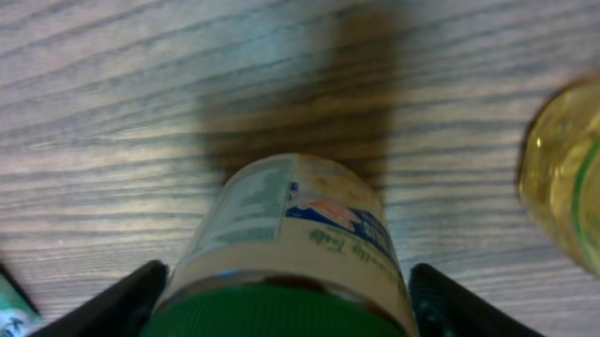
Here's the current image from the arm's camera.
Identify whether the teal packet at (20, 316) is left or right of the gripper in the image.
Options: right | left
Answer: left
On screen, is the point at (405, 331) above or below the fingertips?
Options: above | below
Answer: below
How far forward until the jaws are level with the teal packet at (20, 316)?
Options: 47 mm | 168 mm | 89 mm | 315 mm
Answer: 47 mm
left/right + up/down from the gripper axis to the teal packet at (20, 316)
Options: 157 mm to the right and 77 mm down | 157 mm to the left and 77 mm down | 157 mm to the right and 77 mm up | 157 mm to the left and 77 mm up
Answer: 157 mm to the left and 77 mm down
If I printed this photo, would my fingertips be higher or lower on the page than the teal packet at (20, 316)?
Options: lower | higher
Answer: higher
